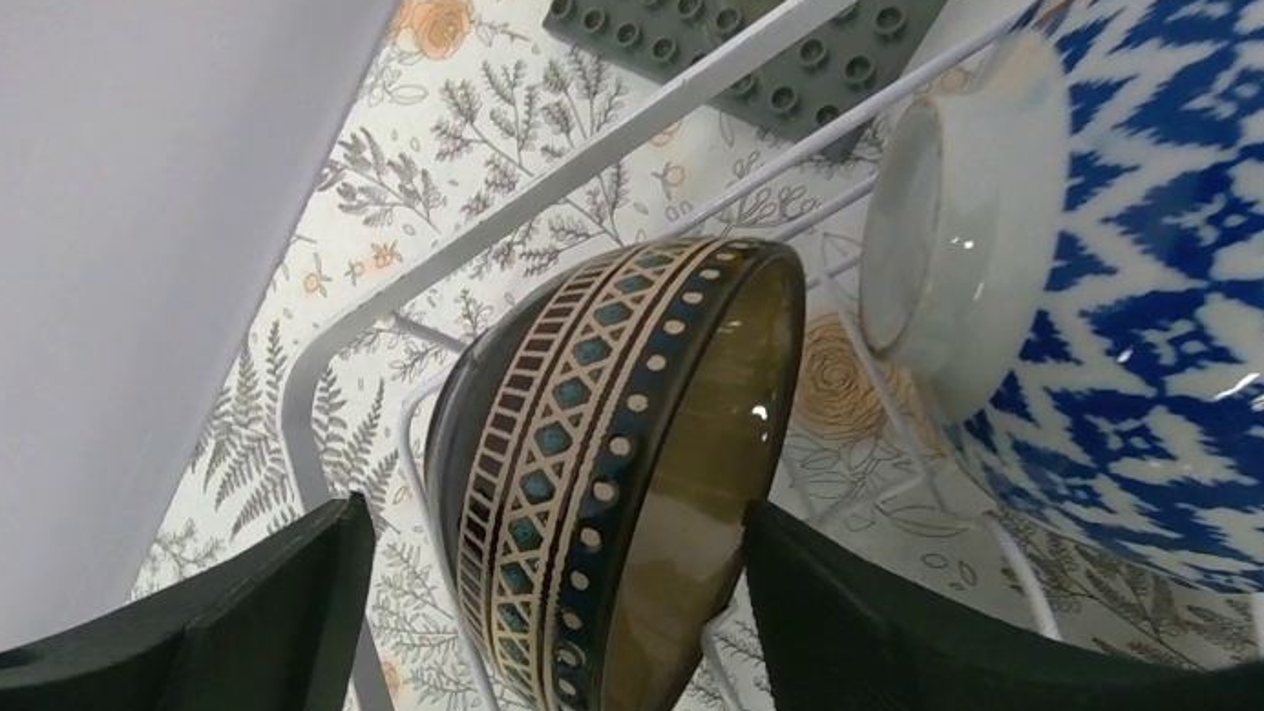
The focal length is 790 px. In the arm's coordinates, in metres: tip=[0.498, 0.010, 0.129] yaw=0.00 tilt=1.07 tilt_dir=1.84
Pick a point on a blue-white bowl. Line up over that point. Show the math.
Blue-white bowl: at (1100, 245)
Going straight down, the gripper lands at: (553, 507)
Gap right in the picture: about 0.089 m
Gap up in the picture: about 0.034 m
Picture right, in the arm's axes = (cos(yaw), sin(yaw)) = (cos(0.00), sin(0.00)) = (1.000, 0.000)
Picture up, in the arm's axes = (-sin(yaw), cos(yaw)) = (0.000, 1.000)
Move = gap right * picture right + gap up * picture up = 0.089 * (1.000, 0.000) + 0.034 * (0.000, 1.000) = (0.089, 0.034) m
New position = tip + move = (0.498, 0.010) + (0.089, 0.034) = (0.587, 0.044) m
Distance to move = sqrt(0.089^2 + 0.034^2) = 0.095 m
Lined up before the move (within 0.02 m)? 0.095 >= 0.02, so no
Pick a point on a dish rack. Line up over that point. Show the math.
Dish rack: at (455, 249)
Going straight down, the gripper lands at: (553, 507)
Gap right in the picture: about -0.025 m
Gap up in the picture: about 0.055 m
Picture right, in the arm's axes = (cos(yaw), sin(yaw)) = (cos(0.00), sin(0.00)) = (1.000, 0.000)
Picture up, in the arm's axes = (-sin(yaw), cos(yaw)) = (0.000, 1.000)
Move = gap right * picture right + gap up * picture up = -0.025 * (1.000, 0.000) + 0.055 * (0.000, 1.000) = (-0.025, 0.055) m
New position = tip + move = (0.498, 0.010) + (-0.025, 0.055) = (0.473, 0.065) m
Distance to move = sqrt((-0.025)^2 + 0.055^2) = 0.060 m
Lined up before the move (within 0.02 m)? 0.060 >= 0.02, so no
